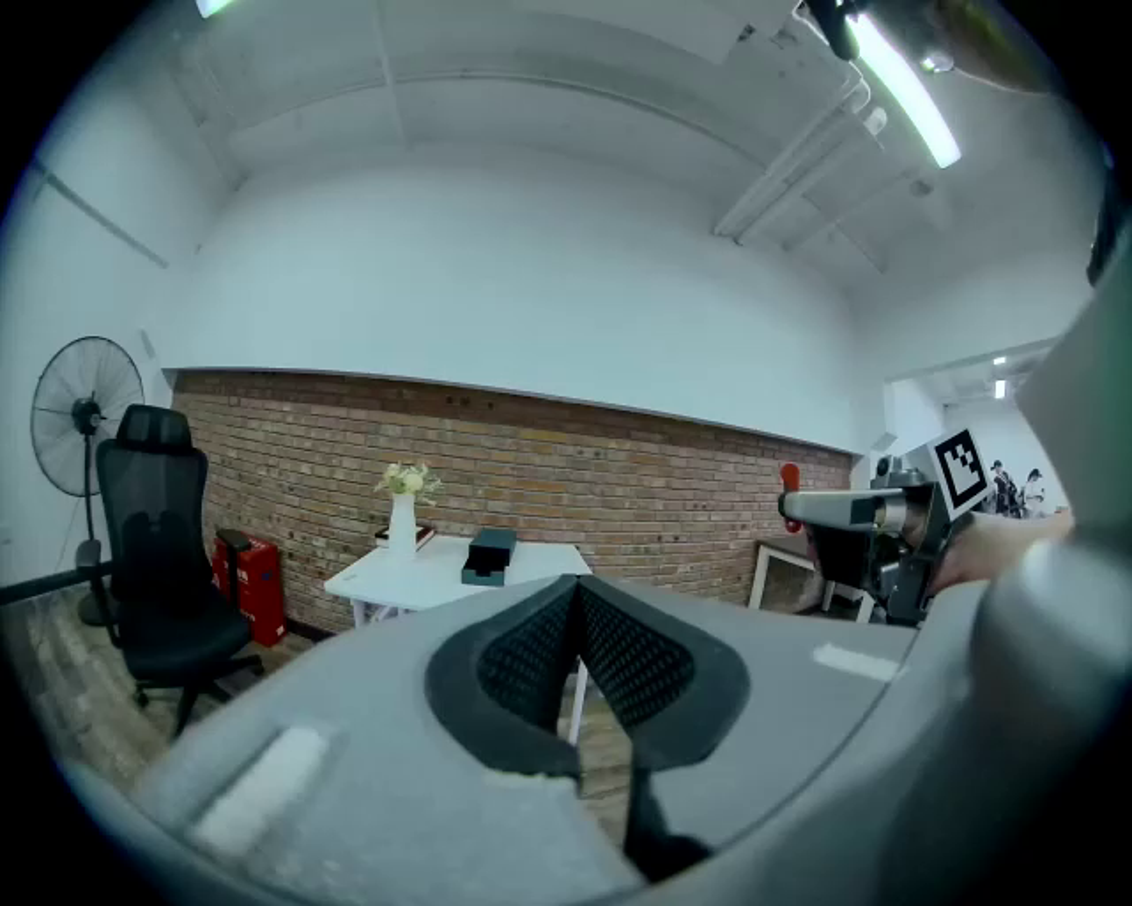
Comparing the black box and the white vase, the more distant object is the black box.
